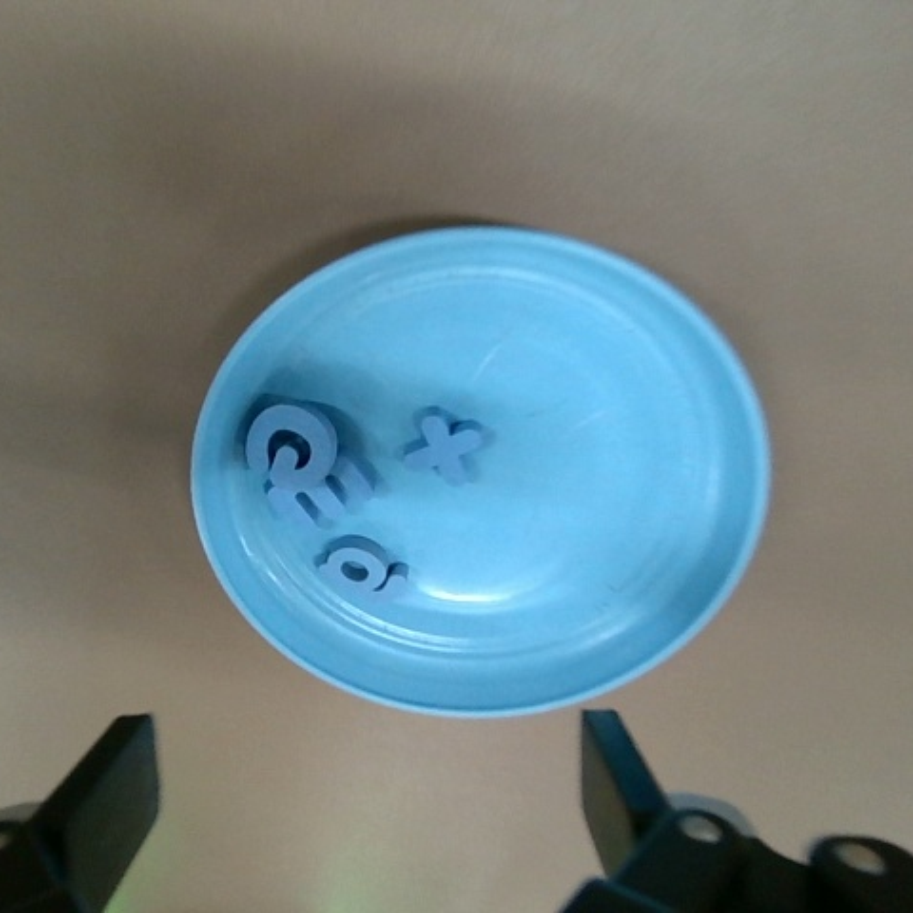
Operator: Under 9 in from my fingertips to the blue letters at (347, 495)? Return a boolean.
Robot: True
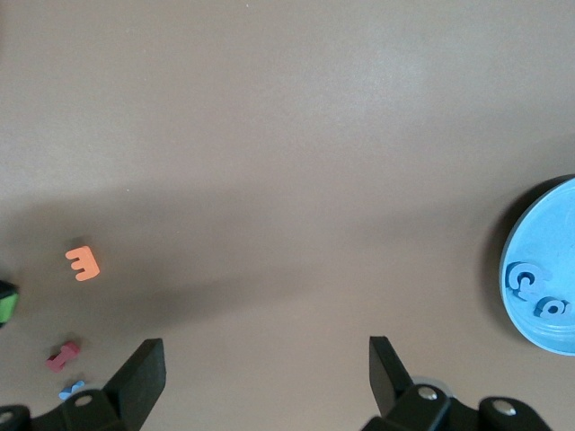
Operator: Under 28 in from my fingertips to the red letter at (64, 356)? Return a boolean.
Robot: True
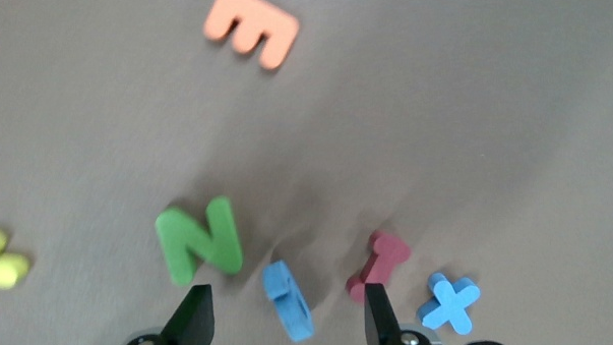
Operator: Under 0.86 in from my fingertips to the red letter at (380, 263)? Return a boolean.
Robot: False
